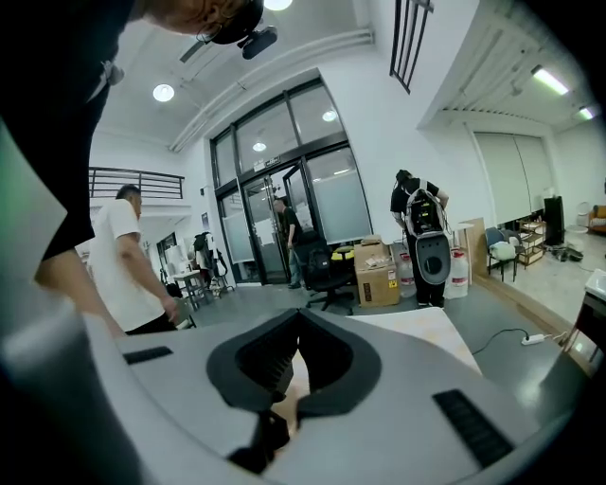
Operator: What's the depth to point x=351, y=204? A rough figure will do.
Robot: 243 centimetres, roughly.
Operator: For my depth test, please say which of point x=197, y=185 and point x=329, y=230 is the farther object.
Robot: I'd go with point x=197, y=185.
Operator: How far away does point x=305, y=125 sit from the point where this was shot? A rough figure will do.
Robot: Roughly 251 centimetres from the viewpoint.
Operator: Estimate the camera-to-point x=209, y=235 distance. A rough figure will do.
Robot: 311 centimetres.
